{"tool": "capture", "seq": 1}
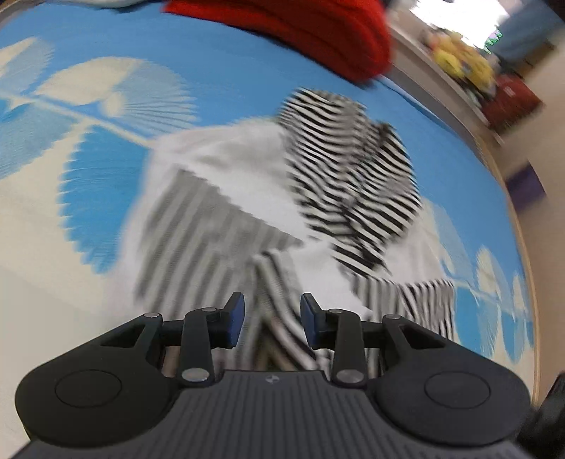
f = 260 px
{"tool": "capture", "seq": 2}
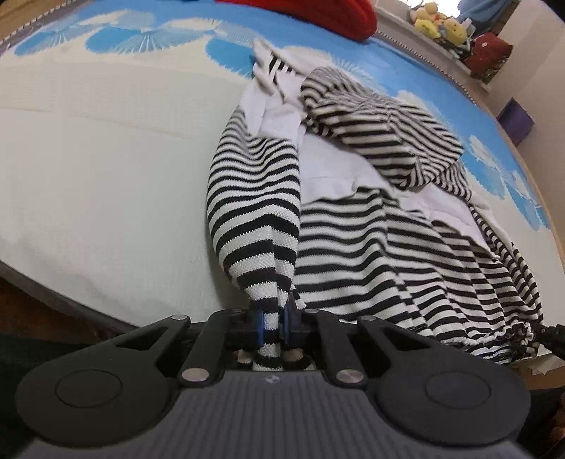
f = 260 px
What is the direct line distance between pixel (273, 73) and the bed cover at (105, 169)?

The distance from pixel (273, 73) to the bed cover at (105, 169) is 0.298 m.

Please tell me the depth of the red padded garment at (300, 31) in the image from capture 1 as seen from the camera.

From the lens, the red padded garment at (300, 31) in the image from capture 1 is about 0.472 m away.

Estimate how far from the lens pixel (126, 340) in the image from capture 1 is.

From the look of it, pixel (126, 340) in the image from capture 1 is 0.073 m from the camera.

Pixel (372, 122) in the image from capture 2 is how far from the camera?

The z-distance from the camera to pixel (372, 122) in the image from capture 2 is 0.316 m.

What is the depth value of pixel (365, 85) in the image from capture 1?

From where the picture was taken, pixel (365, 85) in the image from capture 1 is about 0.600 m away.

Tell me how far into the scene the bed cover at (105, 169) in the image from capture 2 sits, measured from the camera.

The distance between the camera and the bed cover at (105, 169) in the image from capture 2 comes out to 0.234 m.

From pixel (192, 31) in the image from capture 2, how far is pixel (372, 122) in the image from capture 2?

The vector from pixel (192, 31) in the image from capture 2 to pixel (372, 122) in the image from capture 2 has a length of 0.466 m.

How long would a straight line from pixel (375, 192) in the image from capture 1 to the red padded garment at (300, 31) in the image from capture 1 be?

The distance from pixel (375, 192) in the image from capture 1 to the red padded garment at (300, 31) in the image from capture 1 is 0.425 m.

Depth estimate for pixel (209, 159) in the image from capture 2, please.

Looking through the camera, pixel (209, 159) in the image from capture 2 is about 0.279 m away.

